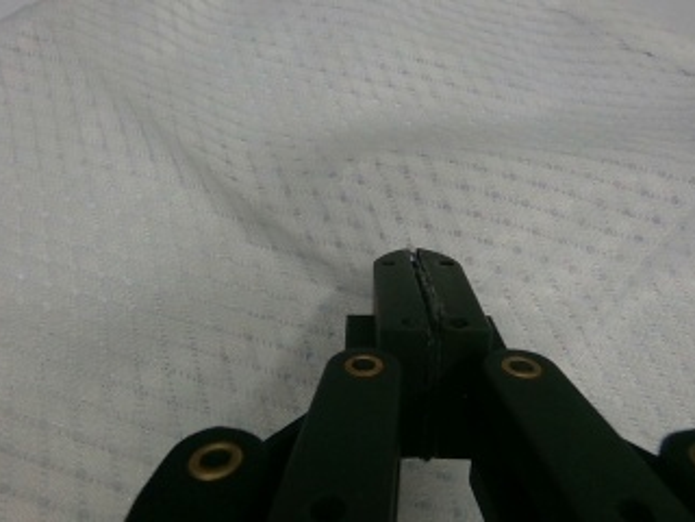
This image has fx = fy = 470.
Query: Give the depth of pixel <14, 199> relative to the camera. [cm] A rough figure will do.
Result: 14
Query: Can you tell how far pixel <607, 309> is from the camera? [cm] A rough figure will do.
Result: 11
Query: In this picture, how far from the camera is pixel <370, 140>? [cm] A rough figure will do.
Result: 14
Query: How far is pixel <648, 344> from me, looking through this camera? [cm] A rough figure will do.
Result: 11
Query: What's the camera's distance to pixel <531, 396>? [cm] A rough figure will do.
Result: 6
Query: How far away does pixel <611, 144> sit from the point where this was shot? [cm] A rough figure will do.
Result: 14
